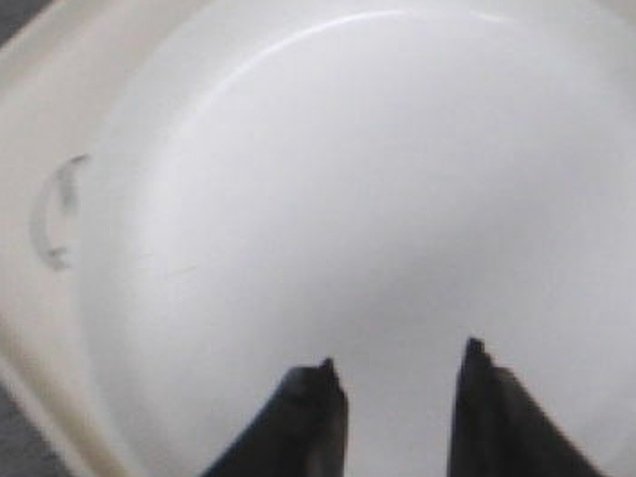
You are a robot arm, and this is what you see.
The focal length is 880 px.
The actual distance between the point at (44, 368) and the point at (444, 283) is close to 4.7 inches.
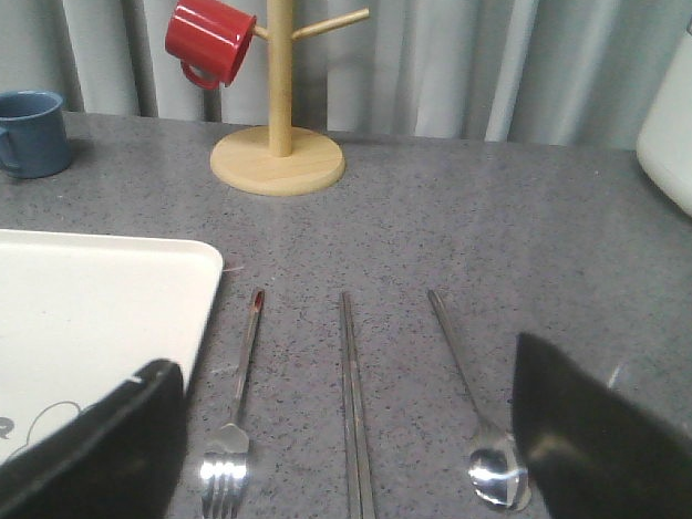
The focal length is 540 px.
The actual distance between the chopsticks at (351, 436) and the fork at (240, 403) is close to 2.9 inches.
